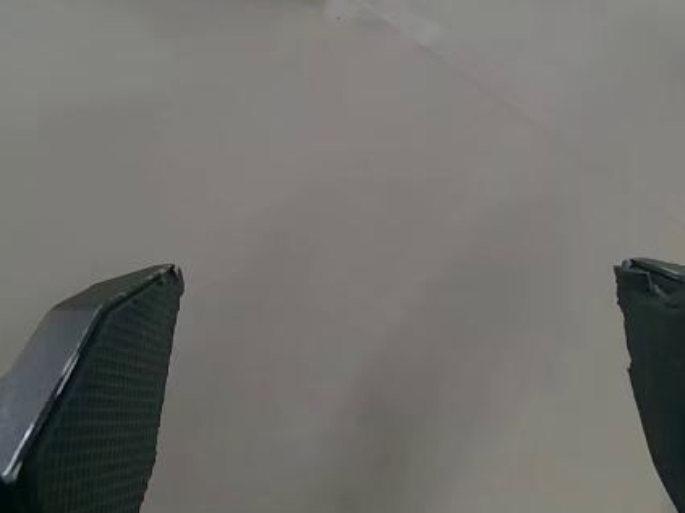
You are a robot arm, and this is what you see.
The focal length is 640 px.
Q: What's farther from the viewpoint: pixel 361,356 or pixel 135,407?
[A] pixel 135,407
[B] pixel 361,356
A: B
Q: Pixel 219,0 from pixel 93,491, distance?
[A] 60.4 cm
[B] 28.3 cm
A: B
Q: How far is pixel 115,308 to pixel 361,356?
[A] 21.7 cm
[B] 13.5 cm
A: B
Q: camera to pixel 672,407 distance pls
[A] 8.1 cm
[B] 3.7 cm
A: A
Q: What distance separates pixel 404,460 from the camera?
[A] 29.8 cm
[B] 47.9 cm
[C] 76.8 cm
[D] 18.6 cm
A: D
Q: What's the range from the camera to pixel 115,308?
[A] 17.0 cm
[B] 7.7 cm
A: B
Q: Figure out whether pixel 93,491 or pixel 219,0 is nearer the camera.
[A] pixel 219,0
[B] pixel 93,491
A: B
